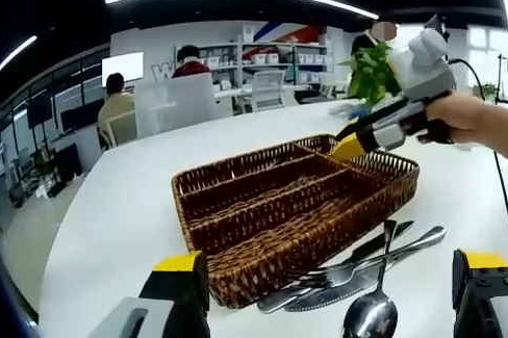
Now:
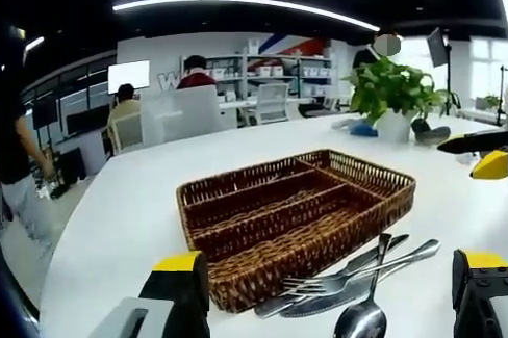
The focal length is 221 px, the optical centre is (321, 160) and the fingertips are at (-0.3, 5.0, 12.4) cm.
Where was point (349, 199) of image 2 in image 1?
[351, 184]
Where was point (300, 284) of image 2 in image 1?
[304, 275]
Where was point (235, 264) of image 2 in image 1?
[235, 256]
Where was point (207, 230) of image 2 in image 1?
[205, 220]
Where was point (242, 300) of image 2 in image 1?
[243, 294]
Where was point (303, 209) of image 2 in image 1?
[304, 196]
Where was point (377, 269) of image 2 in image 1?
[384, 258]
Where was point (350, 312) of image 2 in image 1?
[358, 304]
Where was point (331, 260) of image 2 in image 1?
[336, 249]
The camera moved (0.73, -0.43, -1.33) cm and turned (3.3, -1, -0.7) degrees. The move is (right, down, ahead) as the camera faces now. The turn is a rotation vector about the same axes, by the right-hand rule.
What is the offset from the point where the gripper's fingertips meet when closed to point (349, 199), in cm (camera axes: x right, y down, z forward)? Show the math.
In image 1: (351, 184)
Lens distortion: small
Without the rotation = (351, 184) rotated by (-3.3, 1, 0.7) degrees = (355, 197)
Shift in x = 355 - 349 = 6 px, too small to triangulate
Depth by eye: about 35.4 cm
Right of the camera = (x - centre x) * depth / focal length = (349 - 321) * 35.4 / 221 = 4.5 cm
Down from the camera = (y - centre y) * depth / focal length = (199 - 160) * 35.4 / 221 = 6.2 cm
From the fingertips = (right, down, depth) - fingertips = (4.5, 6.2, 35.4) - (-0.3, 5.0, 12.4) = (4.8, 1.2, 23.0) cm
Would the fingertips close on that exact spot? no
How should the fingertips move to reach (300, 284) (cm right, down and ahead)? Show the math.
In image 1: (304, 275)
Lens distortion: too large to triangulate
Depth by eye: about 21.1 cm
Right of the camera: about -2.3 cm
Down from the camera: about 13.4 cm
From the fingertips = (right, down, depth) - fingertips = (-2.3, 13.4, 21.1) - (-0.3, 5.0, 12.4) = (-2.0, 8.4, 8.7) cm
Would the fingertips close on that exact spot? no
